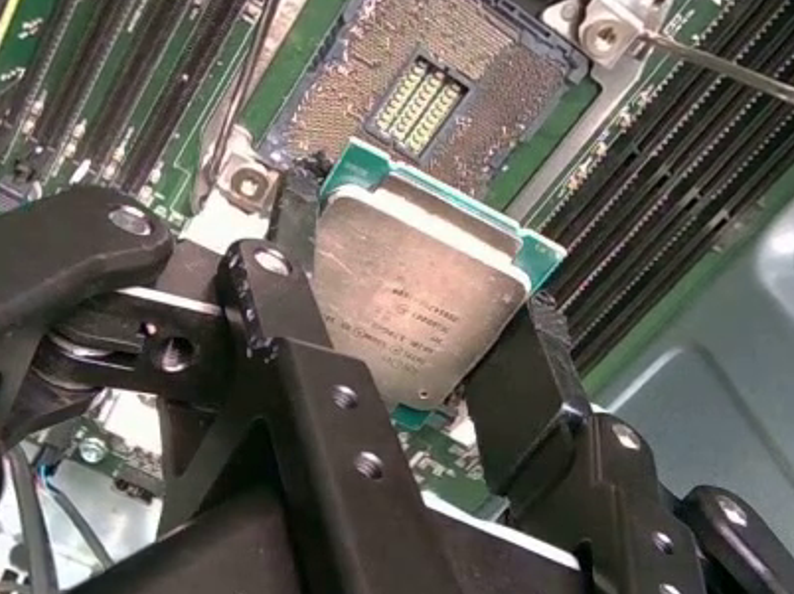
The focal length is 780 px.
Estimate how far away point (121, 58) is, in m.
0.17
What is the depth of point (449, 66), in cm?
16.9
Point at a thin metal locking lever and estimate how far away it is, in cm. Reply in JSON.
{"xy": [773, 89], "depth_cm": 12.6}
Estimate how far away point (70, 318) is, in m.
0.10
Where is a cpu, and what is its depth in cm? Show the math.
Location: (421, 306)
Edges: (316, 233), (497, 337)
Size in pixels = sqrt((497 - 316)^2 + (337 - 233)^2) = 209 px
Actual size ≈ 3.9 cm
Depth = focal length * actual size / size in pixels = 780 * 3.9 / 209 = 14.6 cm
